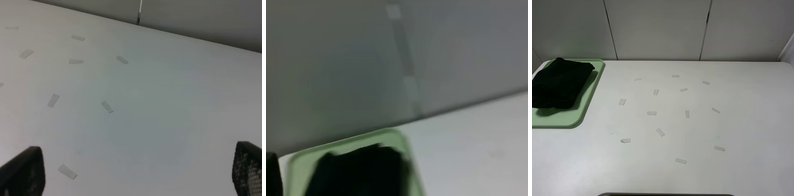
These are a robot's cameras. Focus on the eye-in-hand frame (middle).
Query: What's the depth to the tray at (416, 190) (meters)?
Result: 0.541 meters.
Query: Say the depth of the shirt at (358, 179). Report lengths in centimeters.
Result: 57.3 centimeters.
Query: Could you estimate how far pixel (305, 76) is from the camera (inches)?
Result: 22.6 inches.
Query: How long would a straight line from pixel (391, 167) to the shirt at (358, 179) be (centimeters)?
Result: 6.5 centimeters.
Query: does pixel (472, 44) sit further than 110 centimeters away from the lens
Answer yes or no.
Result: No.
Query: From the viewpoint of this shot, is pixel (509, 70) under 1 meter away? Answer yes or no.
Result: Yes.
